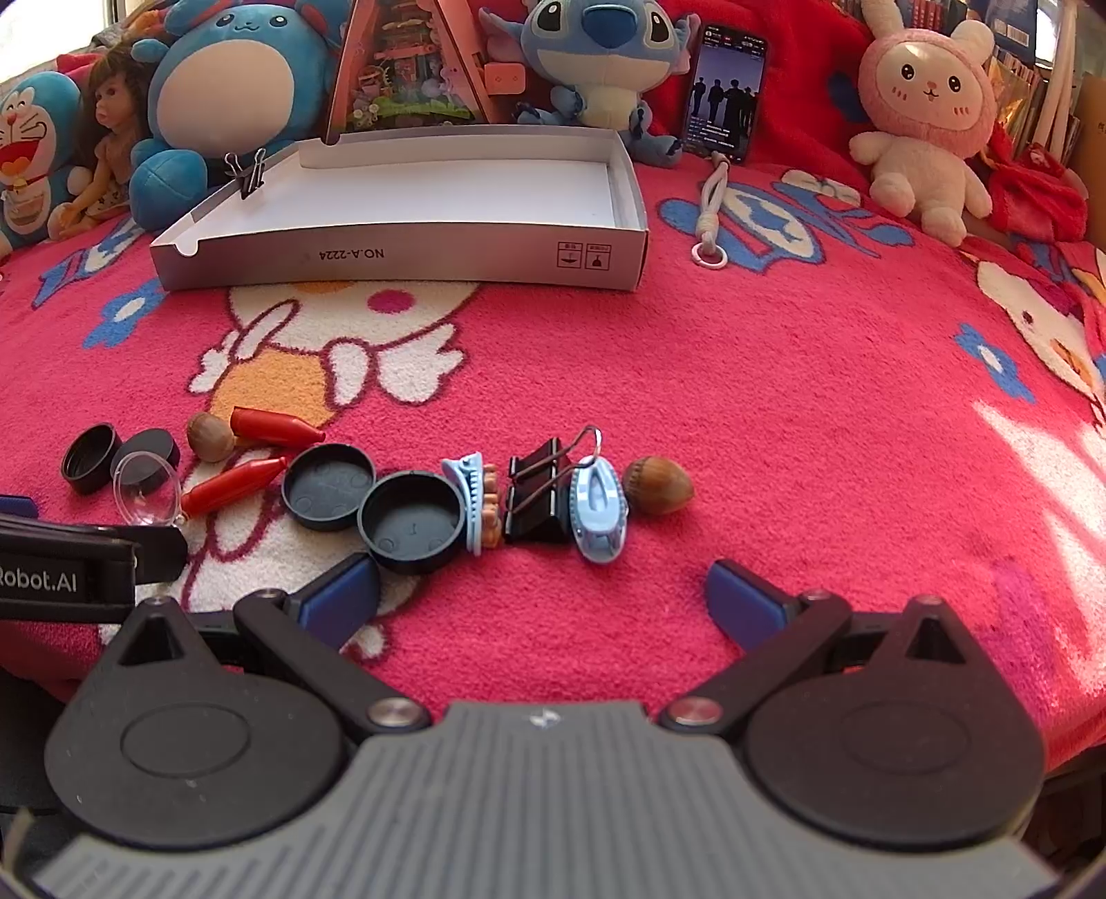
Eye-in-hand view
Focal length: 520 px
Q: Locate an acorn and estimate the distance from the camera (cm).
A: 659,485, 16 cm
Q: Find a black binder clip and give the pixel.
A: 540,498
